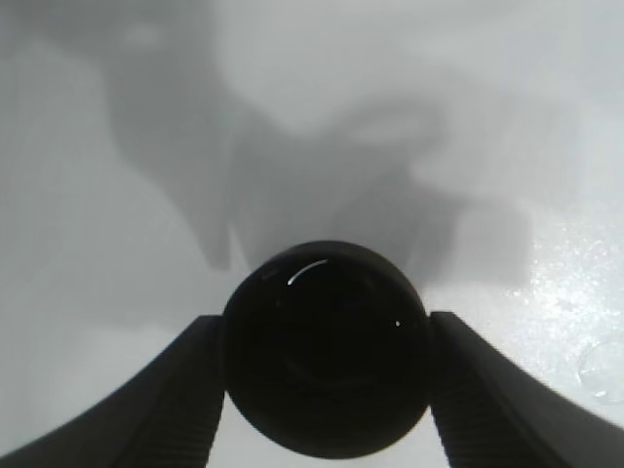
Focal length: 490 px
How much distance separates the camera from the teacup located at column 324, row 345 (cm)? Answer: Depth: 13.4 centimeters.
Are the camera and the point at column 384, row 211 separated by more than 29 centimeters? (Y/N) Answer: N.
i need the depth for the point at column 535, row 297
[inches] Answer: Its depth is about 5.6 inches.
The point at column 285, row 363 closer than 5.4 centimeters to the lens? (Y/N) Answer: N.
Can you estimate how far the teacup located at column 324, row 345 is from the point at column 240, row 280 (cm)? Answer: The distance is about 3.4 centimeters.
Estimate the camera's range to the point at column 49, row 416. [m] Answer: The camera is 0.168 meters from the point at column 49, row 416.
